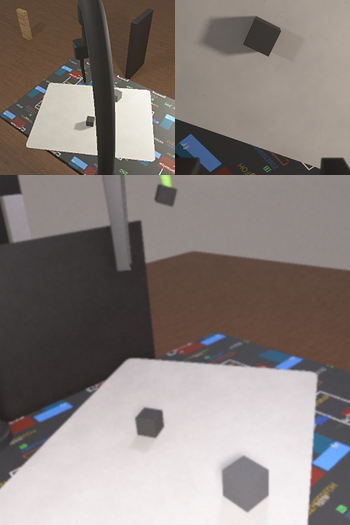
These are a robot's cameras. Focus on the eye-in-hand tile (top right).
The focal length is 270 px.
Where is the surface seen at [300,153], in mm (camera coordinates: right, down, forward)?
(61, 104, 423)

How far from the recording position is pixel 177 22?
14.12 inches

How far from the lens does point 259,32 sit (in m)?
0.326

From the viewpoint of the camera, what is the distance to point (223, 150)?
42.3 centimetres

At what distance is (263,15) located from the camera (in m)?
0.354

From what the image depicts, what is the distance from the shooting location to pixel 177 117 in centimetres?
40.5

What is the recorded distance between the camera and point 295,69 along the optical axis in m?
0.378

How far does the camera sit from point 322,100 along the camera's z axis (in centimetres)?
39.3

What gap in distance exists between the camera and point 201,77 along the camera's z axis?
38.4cm

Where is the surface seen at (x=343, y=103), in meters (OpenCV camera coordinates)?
(0.120, 0.024, 0.394)

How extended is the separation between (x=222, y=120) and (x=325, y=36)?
19.2 centimetres

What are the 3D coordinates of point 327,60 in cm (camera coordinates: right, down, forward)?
(9.1, -3.8, 37.3)

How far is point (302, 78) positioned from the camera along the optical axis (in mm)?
382
